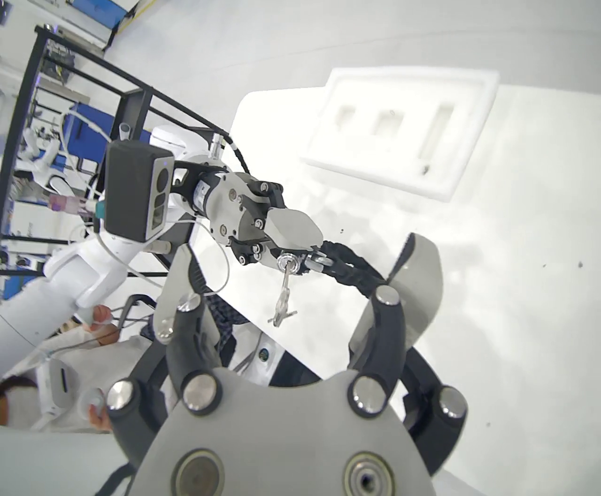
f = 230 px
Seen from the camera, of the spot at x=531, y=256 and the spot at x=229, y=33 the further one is the spot at x=229, y=33.
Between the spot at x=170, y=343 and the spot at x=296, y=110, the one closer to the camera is the spot at x=170, y=343.
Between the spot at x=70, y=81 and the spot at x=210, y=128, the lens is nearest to the spot at x=210, y=128.
